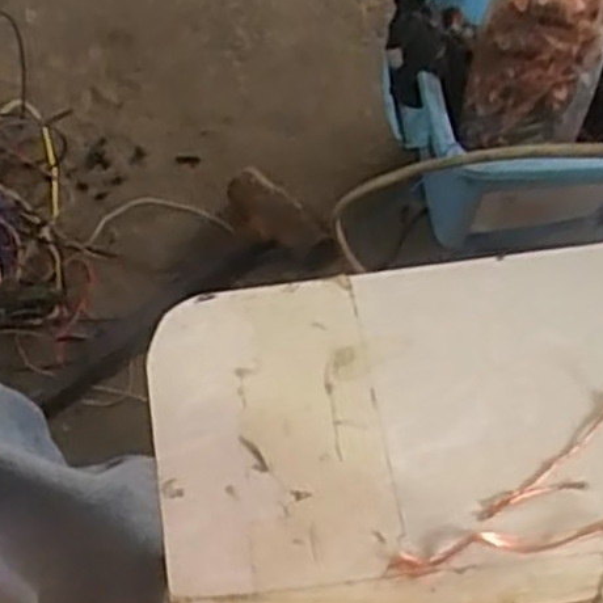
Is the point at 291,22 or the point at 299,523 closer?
the point at 299,523

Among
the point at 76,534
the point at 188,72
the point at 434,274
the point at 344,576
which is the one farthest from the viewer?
the point at 188,72

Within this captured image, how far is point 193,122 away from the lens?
0.951 m

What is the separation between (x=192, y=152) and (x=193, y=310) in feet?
1.958

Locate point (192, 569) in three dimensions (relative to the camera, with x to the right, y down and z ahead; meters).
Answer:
(-0.036, 0.088, 0.311)

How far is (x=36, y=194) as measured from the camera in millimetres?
904

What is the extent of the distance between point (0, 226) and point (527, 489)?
60.6 cm

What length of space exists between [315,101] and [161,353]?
25.53 inches

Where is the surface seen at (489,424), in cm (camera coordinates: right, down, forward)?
(6.6, 4.3, 33.6)

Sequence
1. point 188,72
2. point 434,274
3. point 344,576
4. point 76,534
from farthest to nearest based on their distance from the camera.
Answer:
point 188,72
point 76,534
point 434,274
point 344,576

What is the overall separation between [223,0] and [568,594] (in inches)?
33.45

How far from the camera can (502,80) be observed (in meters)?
0.722

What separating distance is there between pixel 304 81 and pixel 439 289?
64.1 centimetres

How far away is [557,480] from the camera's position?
1.071ft

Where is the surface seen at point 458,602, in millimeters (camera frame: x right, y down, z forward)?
(51, 97, 307)

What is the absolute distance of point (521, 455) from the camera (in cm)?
33.0

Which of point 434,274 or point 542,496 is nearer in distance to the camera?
point 542,496

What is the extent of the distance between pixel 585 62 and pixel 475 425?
0.446m

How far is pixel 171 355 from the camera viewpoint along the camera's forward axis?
348 mm

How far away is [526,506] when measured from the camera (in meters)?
0.322

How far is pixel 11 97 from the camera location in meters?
0.972

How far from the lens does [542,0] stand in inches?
26.58

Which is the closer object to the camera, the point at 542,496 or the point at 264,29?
the point at 542,496
